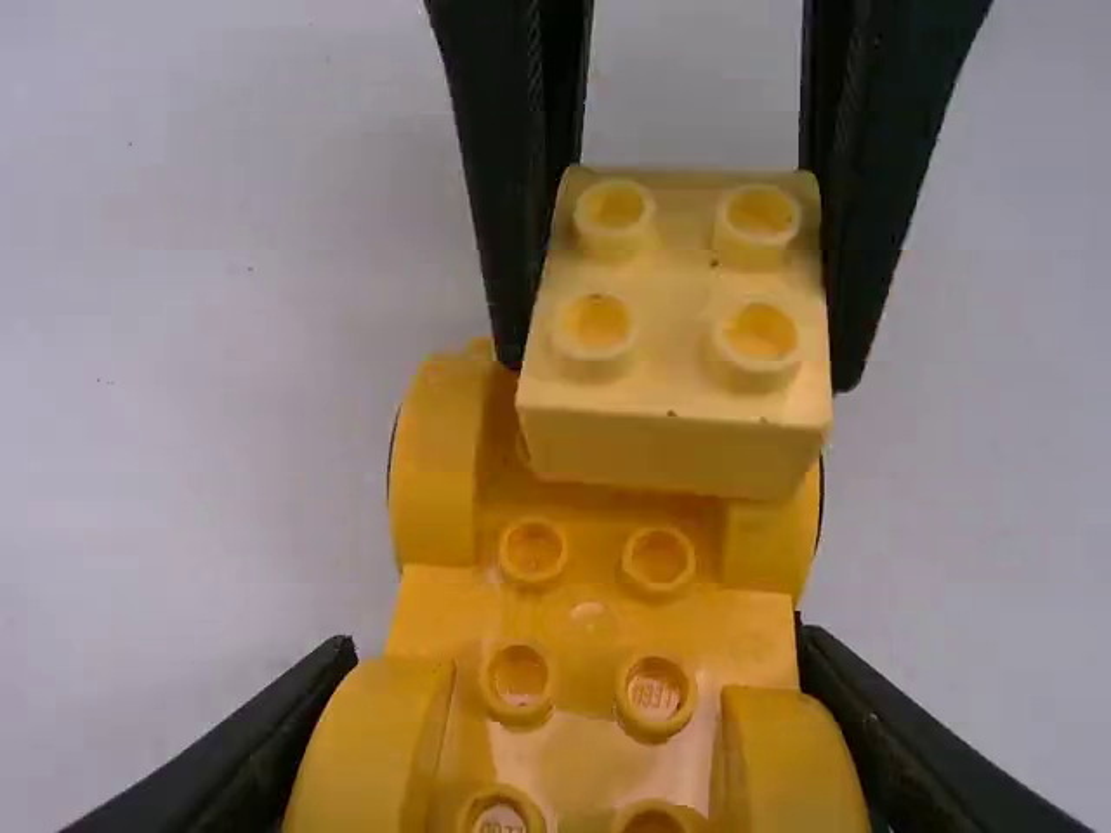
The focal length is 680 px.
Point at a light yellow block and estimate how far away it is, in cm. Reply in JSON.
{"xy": [677, 368], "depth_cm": 7.1}
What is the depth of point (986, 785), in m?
0.06
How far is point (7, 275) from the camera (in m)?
0.15
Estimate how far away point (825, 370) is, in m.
0.07
